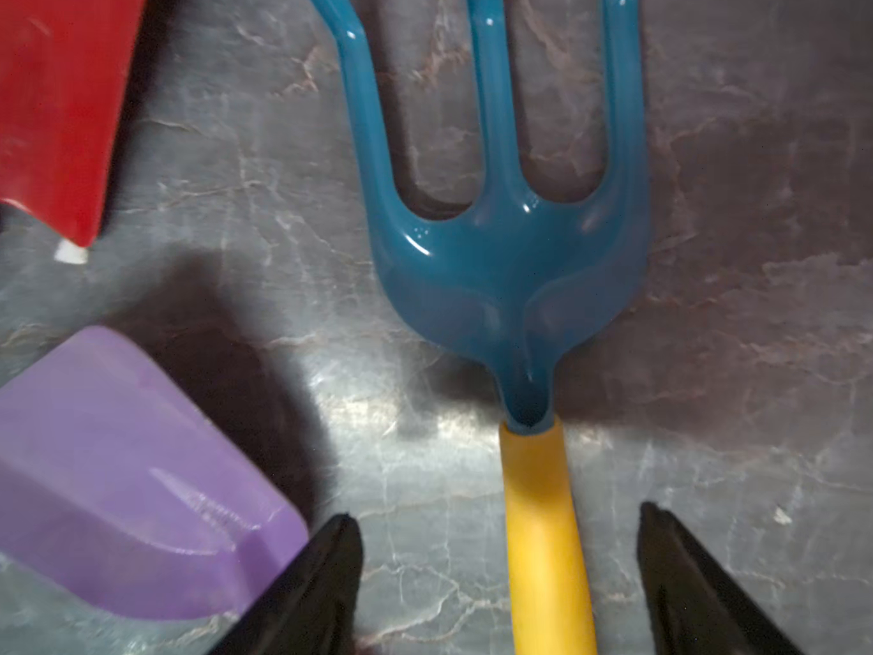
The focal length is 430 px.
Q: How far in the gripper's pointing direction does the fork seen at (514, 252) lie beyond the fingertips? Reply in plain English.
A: Looking down the gripper's axis, the fingertips are behind the fork seen at (514, 252) by 1.5 inches.
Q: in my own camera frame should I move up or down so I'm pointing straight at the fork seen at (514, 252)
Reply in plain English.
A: As shown by the wrist cam, the gripper reaches the fork seen at (514, 252) in aim by moving up.
